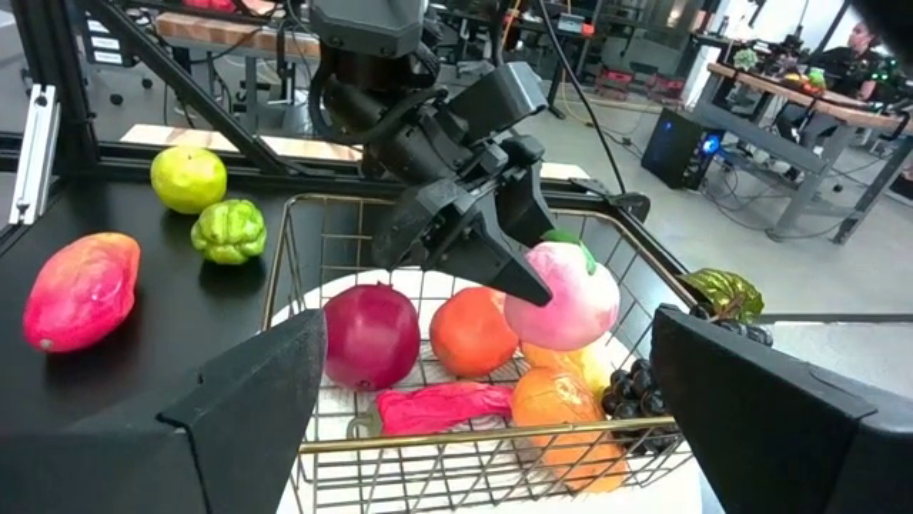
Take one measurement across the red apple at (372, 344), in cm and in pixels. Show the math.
True span ≈ 7.7 cm
Edges: (371, 285), (373, 390)
Span in pixels = √((373 - 371)² + (390 - 285)²) = 105 px
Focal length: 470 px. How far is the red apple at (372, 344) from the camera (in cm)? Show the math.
Distance from the camera = focal length × true span / span in pixels = 470 × 7.7 / 105 = 34.5 cm
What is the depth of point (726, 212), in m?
3.152
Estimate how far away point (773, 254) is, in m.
2.722
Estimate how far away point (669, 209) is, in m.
3.018
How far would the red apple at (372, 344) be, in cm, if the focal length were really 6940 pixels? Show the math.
Distance from the camera = focal length × true span / span in pixels = 6940 × 7.7 / 105 = 508.9 cm
